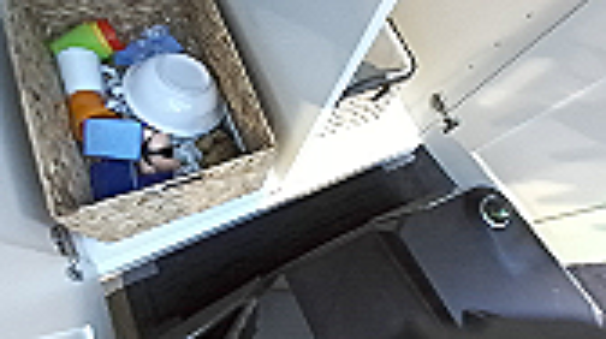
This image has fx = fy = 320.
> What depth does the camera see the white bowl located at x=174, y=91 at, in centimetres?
59 centimetres
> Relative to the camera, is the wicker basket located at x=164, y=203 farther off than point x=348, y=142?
no
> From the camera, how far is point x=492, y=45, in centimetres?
58 centimetres
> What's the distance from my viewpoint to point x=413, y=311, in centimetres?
49 centimetres
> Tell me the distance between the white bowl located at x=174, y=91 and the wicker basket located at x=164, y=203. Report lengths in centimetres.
22 centimetres
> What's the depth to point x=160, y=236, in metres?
0.61 metres
